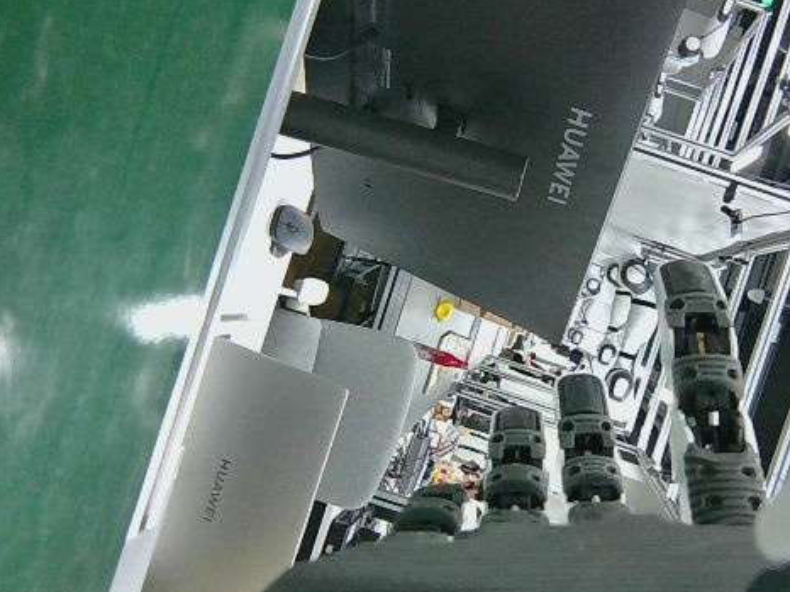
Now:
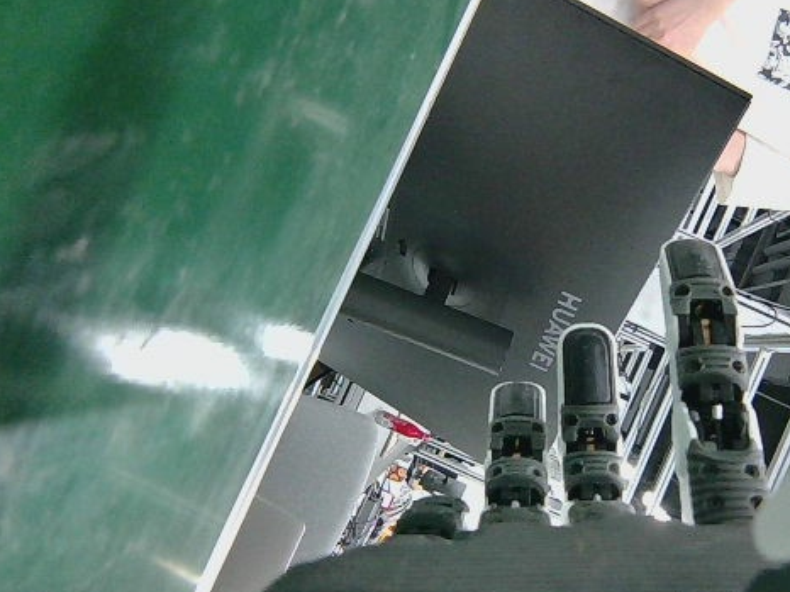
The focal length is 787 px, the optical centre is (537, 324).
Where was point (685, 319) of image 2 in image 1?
moved
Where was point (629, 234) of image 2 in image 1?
[631, 29]
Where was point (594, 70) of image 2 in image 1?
out of view
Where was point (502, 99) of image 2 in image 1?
out of view
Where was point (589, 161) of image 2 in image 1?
out of view
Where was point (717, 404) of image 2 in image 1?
moved
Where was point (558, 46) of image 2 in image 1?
out of view
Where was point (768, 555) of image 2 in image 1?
on the gripper
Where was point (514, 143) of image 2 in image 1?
out of view
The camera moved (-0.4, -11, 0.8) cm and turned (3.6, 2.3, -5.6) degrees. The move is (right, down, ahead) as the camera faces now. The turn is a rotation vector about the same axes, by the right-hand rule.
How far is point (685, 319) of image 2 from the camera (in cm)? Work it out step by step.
Match in image 1: it moved, so can't triangulate
Depth by eye ≈ 19.6 cm
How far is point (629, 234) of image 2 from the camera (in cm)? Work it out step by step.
Match in image 1: (631, 29)
Lens distortion: small
Without the rotation = (631, 29) rotated by (-3.6, -2.3, 5.6) degrees = (623, 94)
Disparity in y = 94 - 234 = -140 px
Pixels from centre = 94 - 324 = -230 px
Depth = (focal length × move down - pixels from centre × move ahead) / disparity = (787 × (-11) - (-230) × 0.8) / (-140) = (-8657 - (-184)) / (-140) = -8473 / (-140) = 60.5 cm
